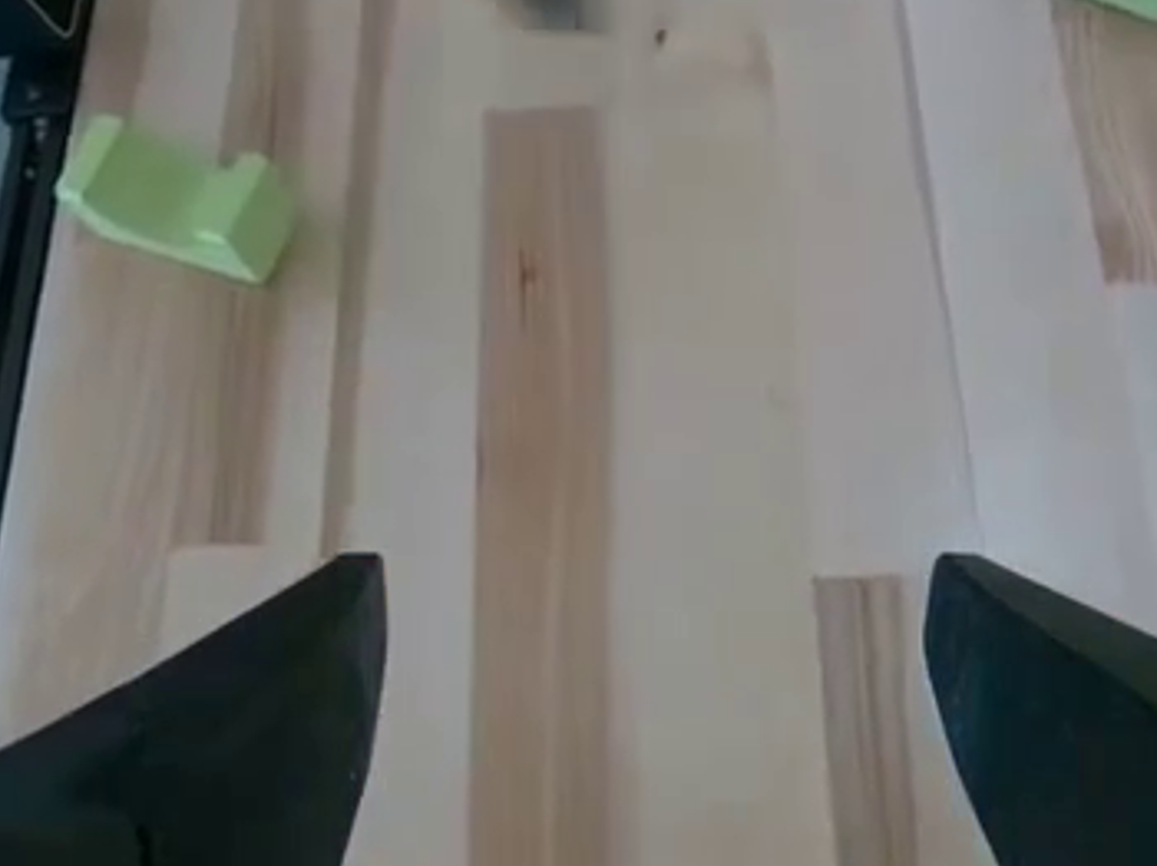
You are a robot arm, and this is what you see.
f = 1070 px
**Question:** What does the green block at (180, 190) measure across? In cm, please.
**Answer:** about 3.5 centimetres

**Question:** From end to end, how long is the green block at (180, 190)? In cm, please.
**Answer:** about 6.8 centimetres

